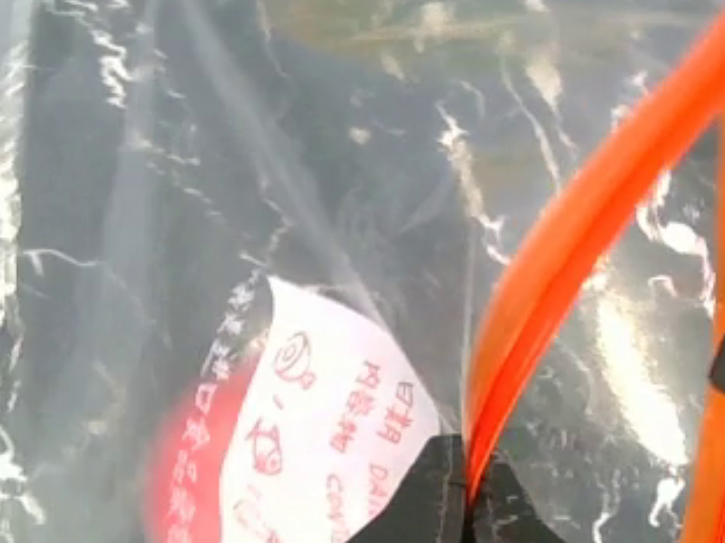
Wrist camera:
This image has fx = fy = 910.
**Along the viewing direction, how far away is pixel (x=266, y=26), in inches?**
13.3 inches

**Estimate depth: pixel (x=206, y=96). [inches]**
13.0 inches

**How far from the camera would you say pixel (x=674, y=355) is, in inches?**
14.3 inches

**How far apart, point to point, are pixel (x=266, y=26) and pixel (x=206, y=96), in inches?**
1.3 inches

